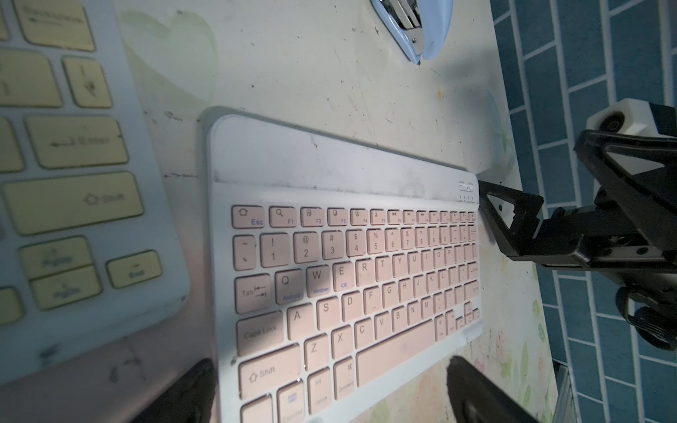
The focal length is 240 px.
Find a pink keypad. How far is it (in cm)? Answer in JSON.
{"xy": [347, 274], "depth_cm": 13.2}
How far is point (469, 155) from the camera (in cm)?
23.9
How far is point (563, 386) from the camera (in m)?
0.448
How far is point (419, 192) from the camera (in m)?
0.176
